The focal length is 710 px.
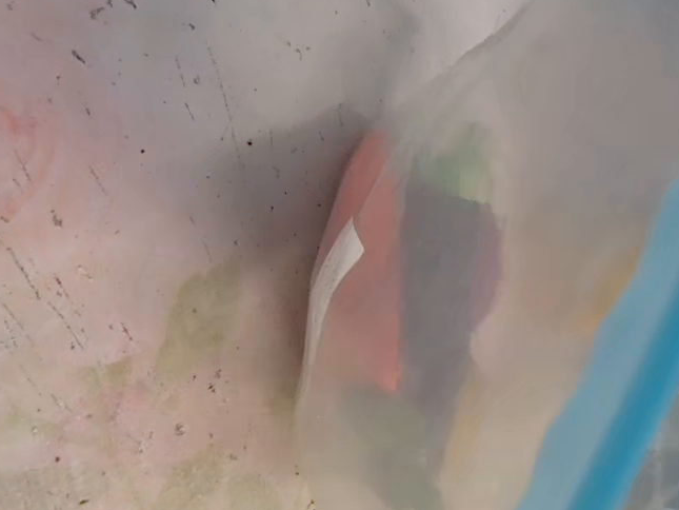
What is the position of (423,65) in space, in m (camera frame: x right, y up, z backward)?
(0.047, 0.091, -0.383)

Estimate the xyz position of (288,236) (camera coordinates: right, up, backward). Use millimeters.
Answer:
(-19, 5, -323)

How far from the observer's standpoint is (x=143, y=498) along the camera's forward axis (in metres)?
0.281

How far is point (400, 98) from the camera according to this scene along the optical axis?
0.370 m

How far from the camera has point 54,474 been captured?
255 millimetres

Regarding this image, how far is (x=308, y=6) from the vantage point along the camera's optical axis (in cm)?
32.2

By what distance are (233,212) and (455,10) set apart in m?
0.184

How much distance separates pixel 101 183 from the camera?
26.0cm

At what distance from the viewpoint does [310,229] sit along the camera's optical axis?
1.088 ft

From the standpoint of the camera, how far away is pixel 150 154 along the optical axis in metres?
0.272

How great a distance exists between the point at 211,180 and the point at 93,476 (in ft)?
0.361

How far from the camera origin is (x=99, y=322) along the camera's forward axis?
26.4 centimetres

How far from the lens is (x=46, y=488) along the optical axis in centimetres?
25.4

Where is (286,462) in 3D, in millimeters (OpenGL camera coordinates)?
(-22, -92, -333)
